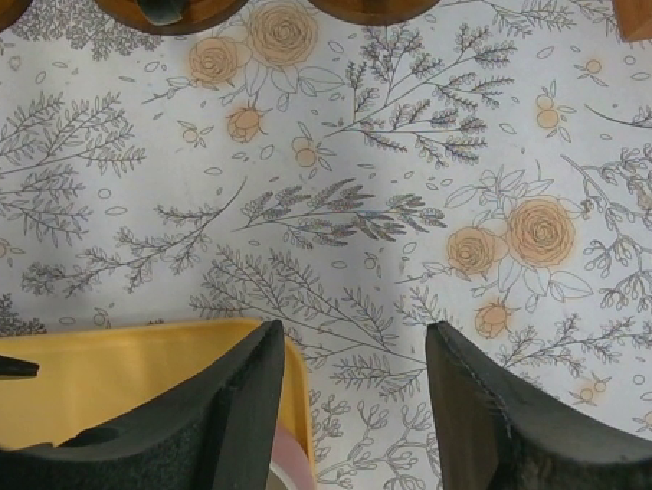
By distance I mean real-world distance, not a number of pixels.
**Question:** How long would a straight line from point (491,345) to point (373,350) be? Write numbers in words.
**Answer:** six centimetres

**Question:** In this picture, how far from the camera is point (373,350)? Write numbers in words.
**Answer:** thirty centimetres

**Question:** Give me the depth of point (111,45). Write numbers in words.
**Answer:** thirty-two centimetres

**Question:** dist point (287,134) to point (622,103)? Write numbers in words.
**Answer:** nineteen centimetres

